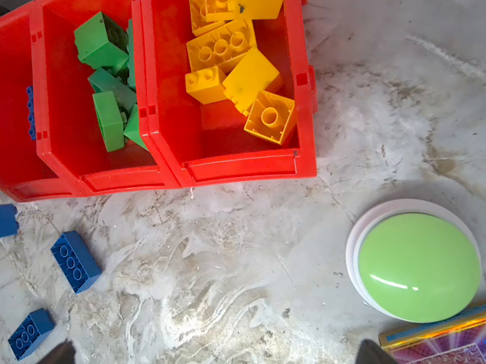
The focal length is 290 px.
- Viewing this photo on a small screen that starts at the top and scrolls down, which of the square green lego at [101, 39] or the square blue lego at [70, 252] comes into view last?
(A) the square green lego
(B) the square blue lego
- B
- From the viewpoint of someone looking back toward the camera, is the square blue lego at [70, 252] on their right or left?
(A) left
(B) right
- B
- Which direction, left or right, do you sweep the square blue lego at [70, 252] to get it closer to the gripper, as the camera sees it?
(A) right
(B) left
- A
